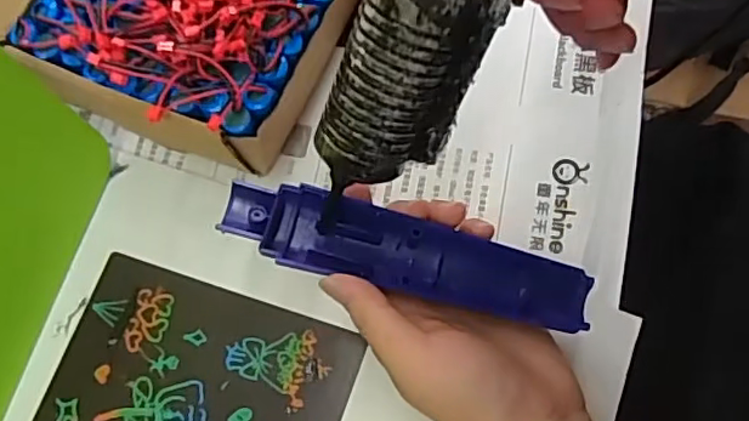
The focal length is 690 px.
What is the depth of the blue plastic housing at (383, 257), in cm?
31.3
